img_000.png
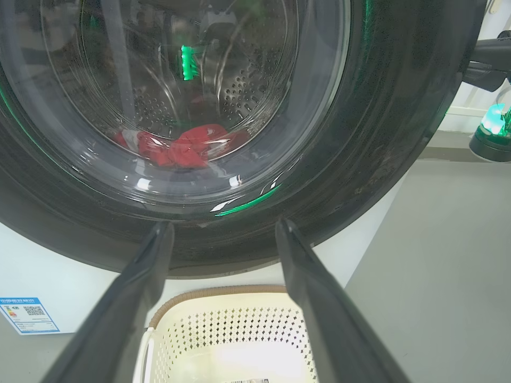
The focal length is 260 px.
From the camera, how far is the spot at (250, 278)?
about 420 mm
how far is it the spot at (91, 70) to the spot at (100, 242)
about 198 mm
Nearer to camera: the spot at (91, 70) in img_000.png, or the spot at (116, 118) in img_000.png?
the spot at (91, 70) in img_000.png
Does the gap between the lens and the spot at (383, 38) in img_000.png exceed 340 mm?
no
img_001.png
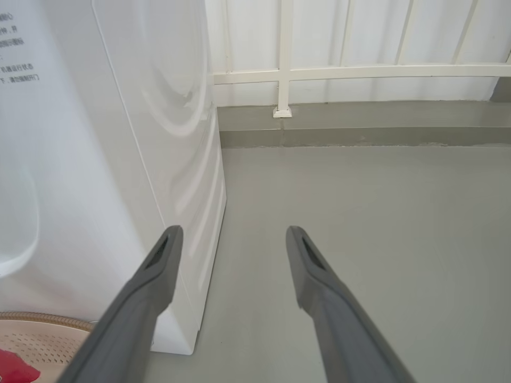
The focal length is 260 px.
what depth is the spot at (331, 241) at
about 611 mm
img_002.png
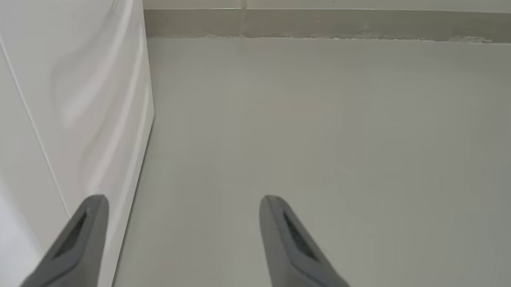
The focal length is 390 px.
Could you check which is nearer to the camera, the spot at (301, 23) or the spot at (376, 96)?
the spot at (376, 96)
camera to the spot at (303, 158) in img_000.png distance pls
about 291 mm
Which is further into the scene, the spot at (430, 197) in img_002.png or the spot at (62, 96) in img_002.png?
the spot at (430, 197) in img_002.png
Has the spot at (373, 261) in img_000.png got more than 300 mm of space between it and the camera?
yes
